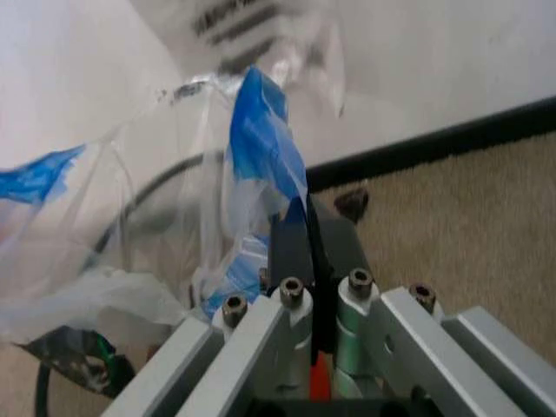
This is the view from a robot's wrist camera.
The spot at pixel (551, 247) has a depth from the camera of 38.0cm.
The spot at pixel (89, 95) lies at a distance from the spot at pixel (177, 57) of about 20.0cm.
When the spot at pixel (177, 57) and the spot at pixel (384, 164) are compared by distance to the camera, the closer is the spot at pixel (177, 57).
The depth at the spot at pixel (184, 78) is 46.4cm.
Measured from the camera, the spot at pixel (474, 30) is 38.9cm away.
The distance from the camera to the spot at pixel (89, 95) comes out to 51.2cm.
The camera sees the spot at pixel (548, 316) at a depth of 34.4cm.
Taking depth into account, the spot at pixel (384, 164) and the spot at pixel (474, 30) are 20.1cm apart.
